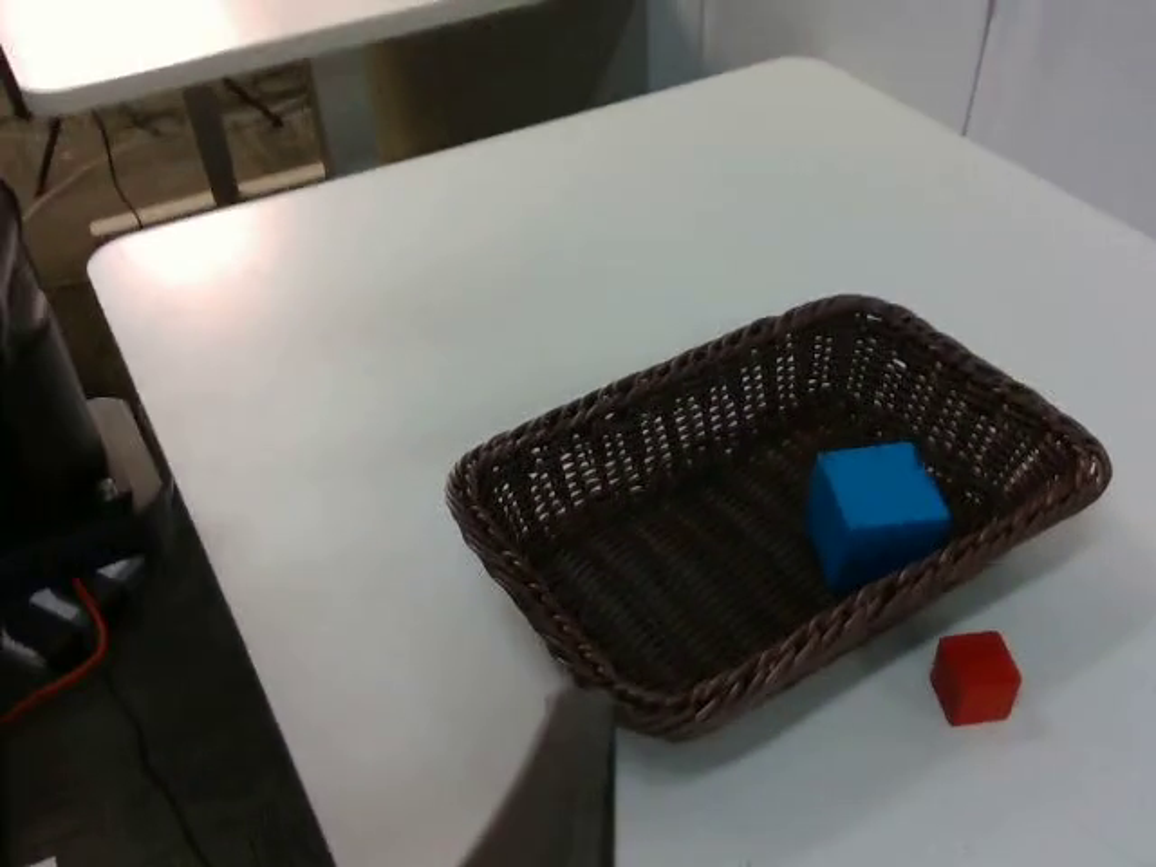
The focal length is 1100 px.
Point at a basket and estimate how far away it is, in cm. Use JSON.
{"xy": [636, 515], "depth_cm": 59.5}
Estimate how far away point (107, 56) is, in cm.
106.1
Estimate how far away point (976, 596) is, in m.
0.560
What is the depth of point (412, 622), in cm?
55.2
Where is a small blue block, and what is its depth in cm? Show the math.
Pixel: (876, 510)
Endpoints: (812, 534), (930, 479)
Span in pixels = √((930 − 812)² + (534 − 479)²) = 130 px
True span ≈ 6.3 cm
Distance from the camera = focal length × true span ÷ span in pixels = 1100 × 6.3 ÷ 130 = 53.3 cm
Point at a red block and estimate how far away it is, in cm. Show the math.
Pixel: (978, 678)
Endpoints: (969, 635), (982, 720)
Span in pixels = √((982 − 969)² + (720 − 635)²) = 86 px
True span ≈ 3.8 cm
Distance from the camera = focal length × true span ÷ span in pixels = 1100 × 3.8 ÷ 86 = 48.6 cm
